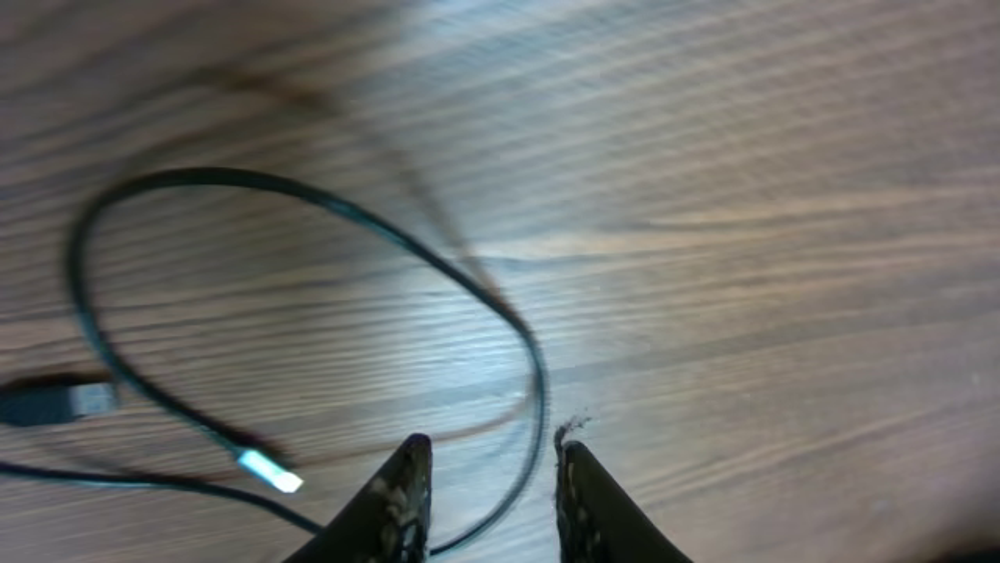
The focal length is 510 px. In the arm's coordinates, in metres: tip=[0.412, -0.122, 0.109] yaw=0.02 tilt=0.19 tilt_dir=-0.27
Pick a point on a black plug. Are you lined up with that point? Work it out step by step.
Black plug: pixel (53, 399)
Where the gripper would land: (444, 224)
Offset right in the picture ≈ -0.152 m
Offset up in the picture ≈ -0.059 m
Picture right, in the arm's axes = (cos(yaw), sin(yaw)) = (cos(0.02), sin(0.02)) = (1.000, 0.020)
Picture up, in the arm's axes = (-sin(yaw), cos(yaw)) = (-0.020, 1.000)
Move = offset right × picture right + offset up × picture up = -0.152 × (1.000, 0.020) + (-0.059) × (-0.020, 1.000) = (-0.151, -0.062) m
Goal = tip + move = (0.412, -0.122) + (-0.151, -0.062) = (0.261, -0.184) m
Length of the move = √((-0.151)² + (-0.062)²) = 0.163 m
Lined up (within 0.02 m)? 0.163 ≥ 0.02, so no
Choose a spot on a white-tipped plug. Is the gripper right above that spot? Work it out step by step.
White-tipped plug: pixel (255, 462)
Where the gripper would land: (444, 224)
Offset right in the picture ≈ -0.091 m
Offset up in the picture ≈ -0.110 m
Picture right, in the arm's axes = (cos(yaw), sin(yaw)) = (cos(0.02), sin(0.02)) = (1.000, 0.020)
Picture up, in the arm's axes = (-sin(yaw), cos(yaw)) = (-0.020, 1.000)
Move = offset right × picture right + offset up × picture up = -0.091 × (1.000, 0.020) + (-0.110) × (-0.020, 1.000) = (-0.089, -0.112) m
Goal = tip + move = (0.412, -0.122) + (-0.089, -0.112) = (0.323, -0.234) m
Length of the move = √((-0.089)² + (-0.112)²) = 0.143 m
Lined up (within 0.02 m)? 0.143 ≥ 0.02, so no
